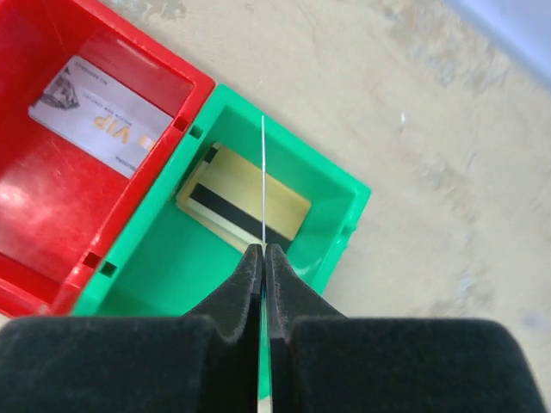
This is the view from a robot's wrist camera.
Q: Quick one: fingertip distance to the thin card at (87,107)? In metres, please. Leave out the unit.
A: 0.191
